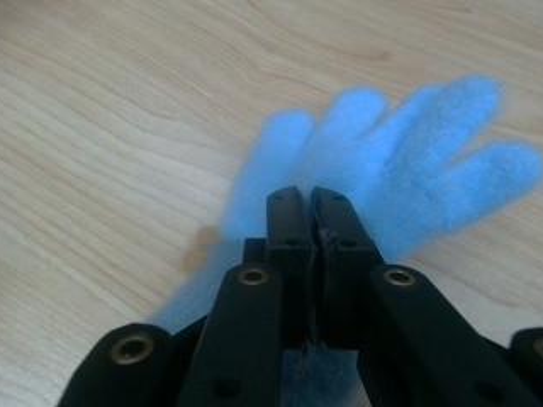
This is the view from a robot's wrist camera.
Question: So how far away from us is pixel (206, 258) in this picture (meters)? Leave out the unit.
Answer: 0.135

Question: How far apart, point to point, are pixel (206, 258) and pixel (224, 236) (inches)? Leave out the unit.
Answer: 0.4

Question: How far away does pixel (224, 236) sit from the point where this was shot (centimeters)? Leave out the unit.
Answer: 13.8

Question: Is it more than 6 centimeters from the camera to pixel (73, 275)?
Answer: Yes.

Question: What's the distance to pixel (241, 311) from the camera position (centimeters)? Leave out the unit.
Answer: 6.3

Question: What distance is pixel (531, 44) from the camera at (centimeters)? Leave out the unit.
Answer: 20.0

